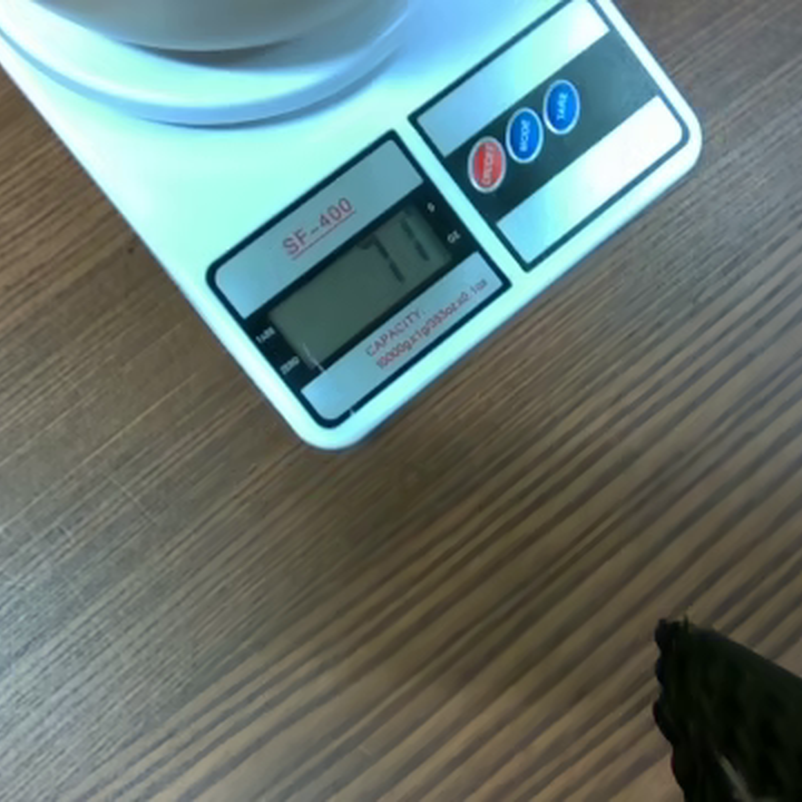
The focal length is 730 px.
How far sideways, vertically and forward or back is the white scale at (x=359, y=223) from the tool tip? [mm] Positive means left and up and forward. -6, 29, 132
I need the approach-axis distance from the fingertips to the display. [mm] 123
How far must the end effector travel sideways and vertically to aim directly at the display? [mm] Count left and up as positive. -6, 12
